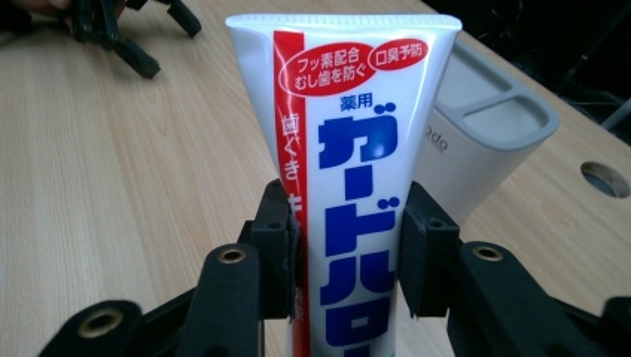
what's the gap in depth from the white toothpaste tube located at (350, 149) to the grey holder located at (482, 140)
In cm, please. Approximately 10.2 cm.
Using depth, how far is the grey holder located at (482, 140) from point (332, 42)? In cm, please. Approximately 14.2 cm.
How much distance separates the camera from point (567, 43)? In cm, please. Approximately 175.6 cm.
